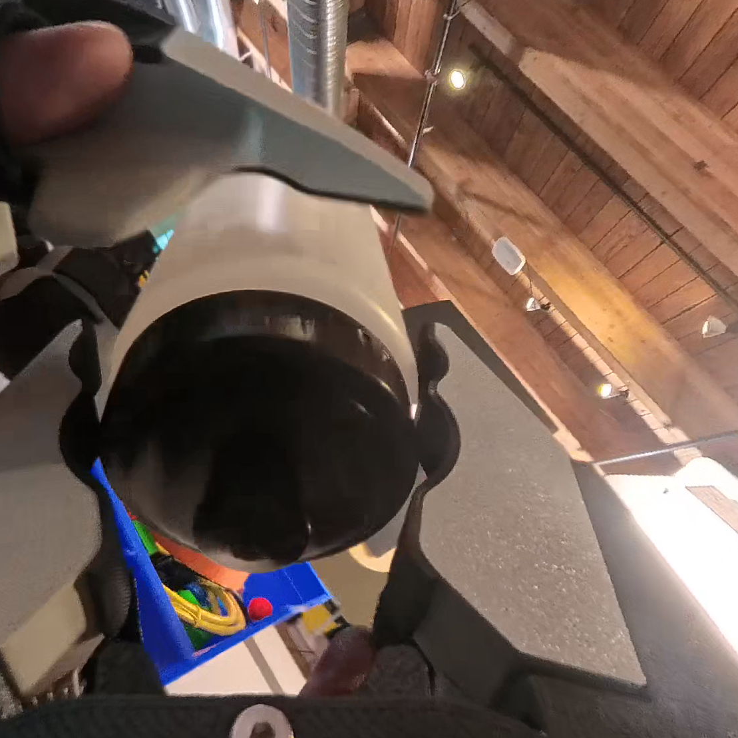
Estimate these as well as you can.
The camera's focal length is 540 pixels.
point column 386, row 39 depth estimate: 4.309 meters
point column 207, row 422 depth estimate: 0.095 meters
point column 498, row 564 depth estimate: 0.077 meters
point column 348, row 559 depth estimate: 1.982 meters
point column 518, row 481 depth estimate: 0.091 meters
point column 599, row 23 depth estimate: 2.871 meters
